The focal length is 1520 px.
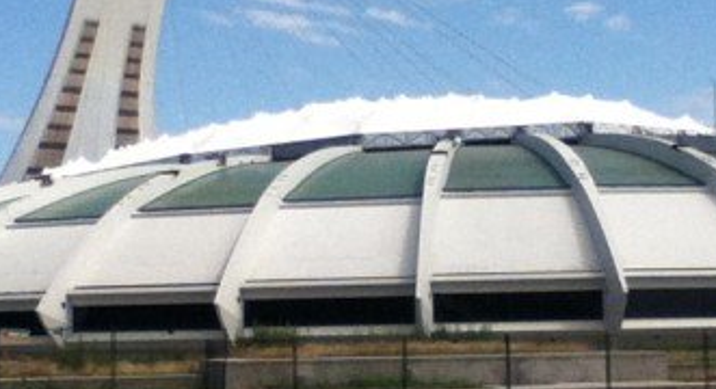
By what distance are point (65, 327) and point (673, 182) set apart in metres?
19.9

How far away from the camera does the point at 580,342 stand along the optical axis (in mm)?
40982

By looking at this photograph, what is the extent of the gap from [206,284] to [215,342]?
522 cm

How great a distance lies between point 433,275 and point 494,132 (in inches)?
516

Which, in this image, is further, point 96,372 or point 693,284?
point 693,284

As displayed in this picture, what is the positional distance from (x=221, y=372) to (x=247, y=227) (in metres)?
14.0

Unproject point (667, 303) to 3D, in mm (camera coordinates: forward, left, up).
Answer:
(44787, -9100, -3213)

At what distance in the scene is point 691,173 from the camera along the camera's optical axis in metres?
50.5

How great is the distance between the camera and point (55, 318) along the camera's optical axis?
45448 millimetres

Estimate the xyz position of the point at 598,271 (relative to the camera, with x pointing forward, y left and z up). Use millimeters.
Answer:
(43932, -6930, -2216)

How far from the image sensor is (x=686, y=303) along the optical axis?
44818 millimetres

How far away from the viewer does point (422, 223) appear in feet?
149

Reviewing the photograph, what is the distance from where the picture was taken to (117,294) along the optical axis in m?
45.7

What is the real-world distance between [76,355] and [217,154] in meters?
21.7

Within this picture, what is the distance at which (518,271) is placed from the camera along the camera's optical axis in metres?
44.1

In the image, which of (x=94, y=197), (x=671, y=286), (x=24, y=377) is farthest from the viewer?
(x=94, y=197)

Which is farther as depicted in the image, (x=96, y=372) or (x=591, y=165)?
(x=591, y=165)

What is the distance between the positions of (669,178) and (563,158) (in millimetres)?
3505

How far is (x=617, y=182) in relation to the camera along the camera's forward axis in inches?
1932

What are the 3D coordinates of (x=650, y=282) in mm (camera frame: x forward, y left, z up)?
(43936, -8429, -2528)

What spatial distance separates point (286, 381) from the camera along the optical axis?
33.2m

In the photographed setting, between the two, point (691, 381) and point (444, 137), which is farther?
point (444, 137)

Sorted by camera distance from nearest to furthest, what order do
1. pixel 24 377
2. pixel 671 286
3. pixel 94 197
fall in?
1. pixel 24 377
2. pixel 671 286
3. pixel 94 197
